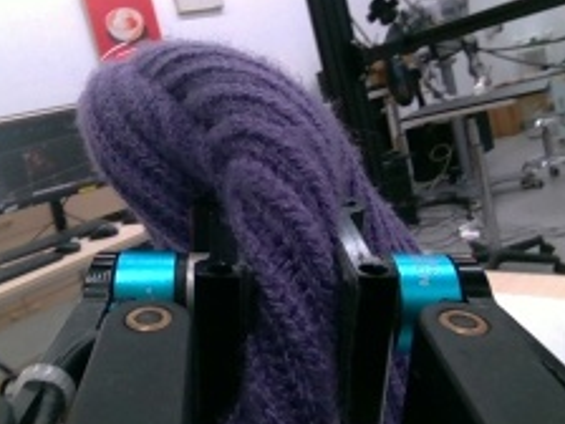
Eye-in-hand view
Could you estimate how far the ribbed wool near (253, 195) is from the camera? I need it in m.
0.09 m
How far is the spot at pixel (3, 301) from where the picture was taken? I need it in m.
1.35 m
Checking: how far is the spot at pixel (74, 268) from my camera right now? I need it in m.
1.52 m
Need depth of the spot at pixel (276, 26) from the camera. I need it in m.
4.14 m
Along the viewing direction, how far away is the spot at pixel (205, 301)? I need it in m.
0.09 m
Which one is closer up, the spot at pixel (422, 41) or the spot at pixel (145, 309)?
The spot at pixel (145, 309)
